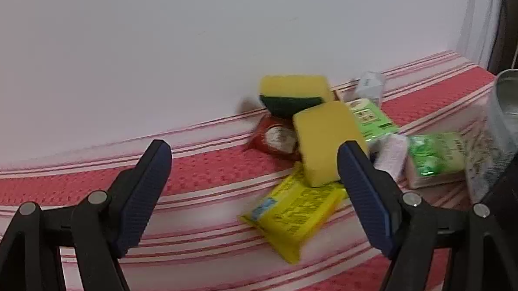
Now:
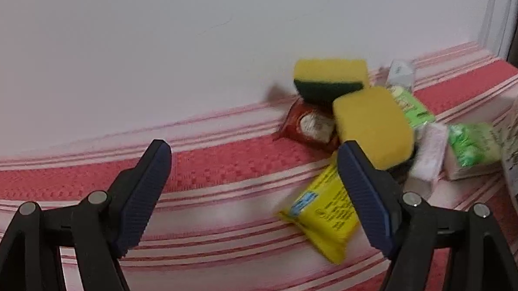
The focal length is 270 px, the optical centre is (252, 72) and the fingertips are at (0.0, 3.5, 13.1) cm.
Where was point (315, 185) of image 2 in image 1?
[275, 193]
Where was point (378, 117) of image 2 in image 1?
[335, 130]
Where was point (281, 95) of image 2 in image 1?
[252, 108]
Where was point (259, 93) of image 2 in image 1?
[232, 107]
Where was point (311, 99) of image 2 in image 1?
[277, 113]
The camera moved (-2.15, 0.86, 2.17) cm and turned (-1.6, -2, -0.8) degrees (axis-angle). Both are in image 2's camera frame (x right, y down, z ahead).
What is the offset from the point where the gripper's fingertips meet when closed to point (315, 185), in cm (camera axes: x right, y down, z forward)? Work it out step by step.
Match in image 1: (275, 193)
Lens distortion: too large to triangulate
Depth ≈ 18.1 cm
Right of the camera ≈ 4.6 cm
Down from the camera ≈ 8.3 cm
From the fingertips = (right, down, depth) − fingertips = (4.6, 8.3, 18.1) − (0.0, 3.5, 13.1) = (4.6, 4.8, 5.0) cm
Would the fingertips close on that exact spot? no
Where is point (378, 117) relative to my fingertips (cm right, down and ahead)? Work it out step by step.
Match in image 1: (335, 130)
Lens distortion: too large to triangulate
Depth ≈ 18.6 cm
Right of the camera ≈ 9.4 cm
Down from the camera ≈ 3.4 cm
From the fingertips = (right, down, depth) − fingertips = (9.4, 3.4, 18.6) − (0.0, 3.5, 13.1) = (9.4, -0.1, 5.5) cm
Would the fingertips close on that exact spot? no
